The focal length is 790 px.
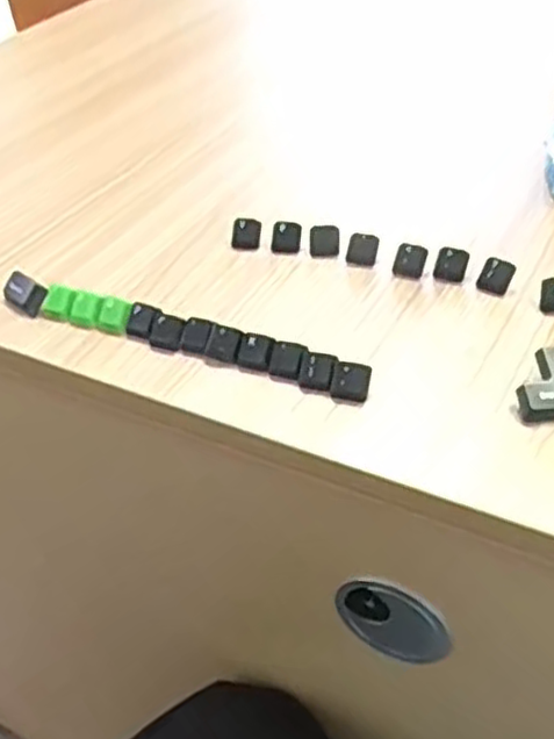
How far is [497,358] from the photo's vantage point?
0.397 meters

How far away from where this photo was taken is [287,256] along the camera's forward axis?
1.610ft

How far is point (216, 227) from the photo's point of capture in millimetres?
522

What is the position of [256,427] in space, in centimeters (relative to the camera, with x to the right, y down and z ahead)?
(-1.0, 2.7, 37.2)

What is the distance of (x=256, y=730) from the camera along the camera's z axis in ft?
1.820

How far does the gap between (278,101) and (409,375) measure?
376 millimetres

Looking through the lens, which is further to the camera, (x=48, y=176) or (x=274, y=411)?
(x=48, y=176)

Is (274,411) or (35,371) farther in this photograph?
(35,371)

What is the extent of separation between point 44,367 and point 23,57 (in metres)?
0.492

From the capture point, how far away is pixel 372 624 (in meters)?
0.430

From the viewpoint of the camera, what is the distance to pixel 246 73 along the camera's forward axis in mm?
724

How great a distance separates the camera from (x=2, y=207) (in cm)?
56.4

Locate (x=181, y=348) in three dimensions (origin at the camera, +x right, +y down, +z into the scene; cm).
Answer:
(-5.0, -1.1, 42.0)

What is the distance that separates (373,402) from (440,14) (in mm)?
897

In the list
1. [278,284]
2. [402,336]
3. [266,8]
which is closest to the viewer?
[402,336]

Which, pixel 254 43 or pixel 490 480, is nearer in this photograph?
pixel 490 480

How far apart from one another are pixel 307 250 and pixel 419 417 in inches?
6.34

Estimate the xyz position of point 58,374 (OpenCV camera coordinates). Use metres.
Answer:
(-0.115, 0.003, 0.424)

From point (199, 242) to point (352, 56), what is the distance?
0.477m

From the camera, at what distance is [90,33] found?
832 mm

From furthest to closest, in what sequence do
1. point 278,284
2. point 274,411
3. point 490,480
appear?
point 278,284
point 274,411
point 490,480

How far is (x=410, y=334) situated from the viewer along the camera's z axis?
1.379ft

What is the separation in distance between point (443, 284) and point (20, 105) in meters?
0.442
